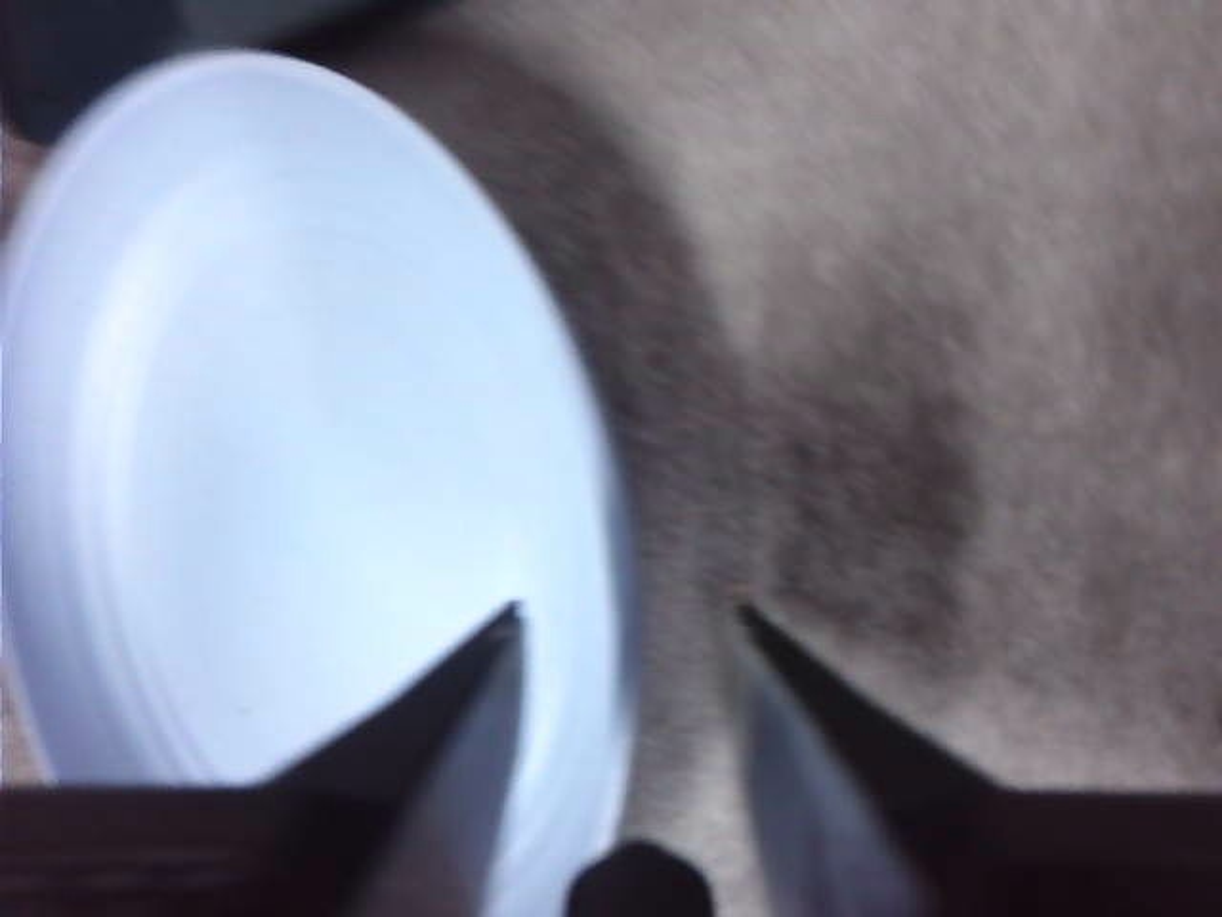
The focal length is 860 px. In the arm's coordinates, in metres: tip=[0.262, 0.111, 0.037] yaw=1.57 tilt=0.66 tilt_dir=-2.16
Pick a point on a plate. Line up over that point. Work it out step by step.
Plate: at (308, 438)
Where the gripper would land: (716, 628)
Gap right in the image ≈ -0.090 m
Gap up in the image ≈ 0.031 m
Image right, in the arm's axes = (cos(yaw), sin(yaw)) = (cos(1.57), sin(1.57)) = (0.001, 1.000)
Image up, in the arm's axes = (-sin(yaw), cos(yaw)) = (-1.000, 0.001)
Move = gap right * image right + gap up * image up = -0.090 * (0.001, 1.000) + 0.031 * (-1.000, 0.001) = (-0.031, -0.090) m
Target = tip + move = (0.262, 0.111) + (-0.031, -0.090) = (0.231, 0.021) m
Distance to move = sqrt((-0.031)^2 + (-0.090)^2) = 0.095 m
Lined up before moving (within 0.02 m)? 0.095 >= 0.02, so no
